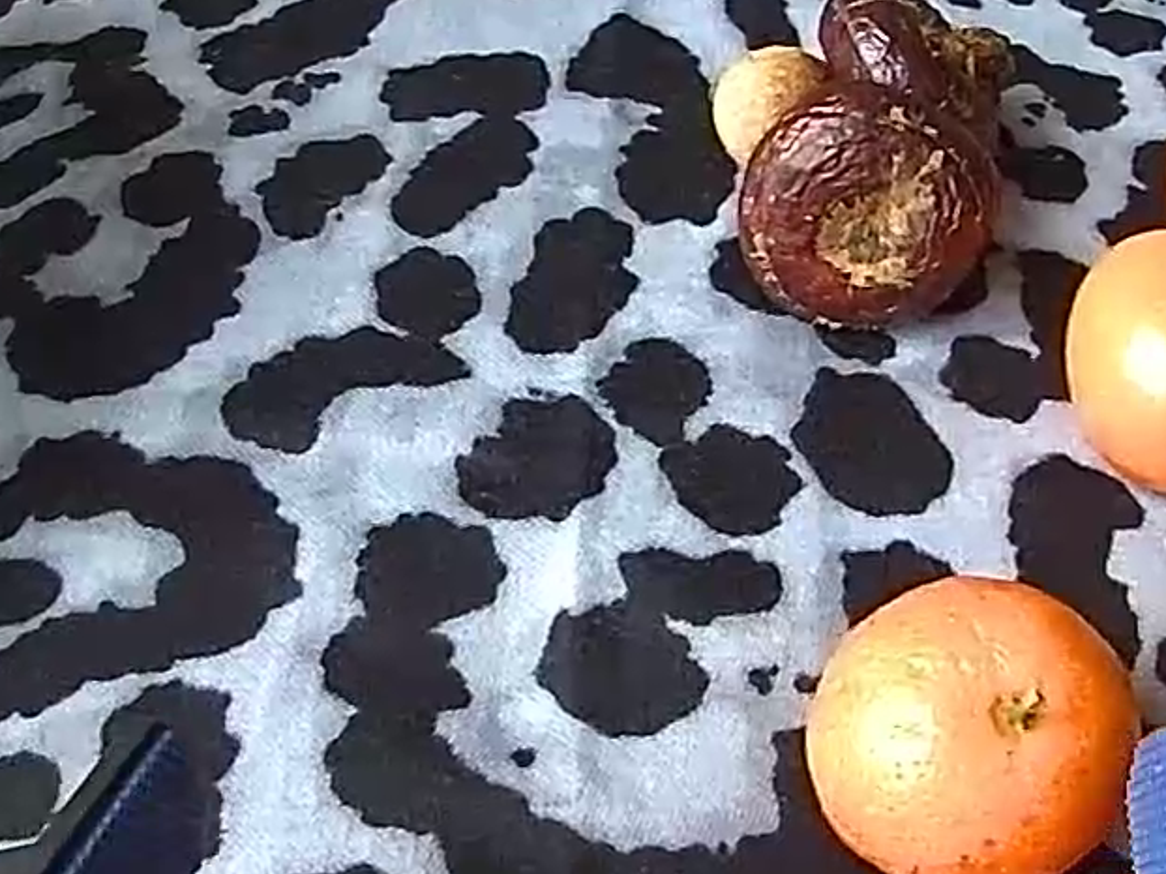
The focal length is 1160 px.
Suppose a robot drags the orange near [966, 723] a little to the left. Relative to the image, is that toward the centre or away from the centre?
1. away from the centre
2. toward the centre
2.
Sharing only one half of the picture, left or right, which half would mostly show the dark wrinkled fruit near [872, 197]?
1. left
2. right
2.
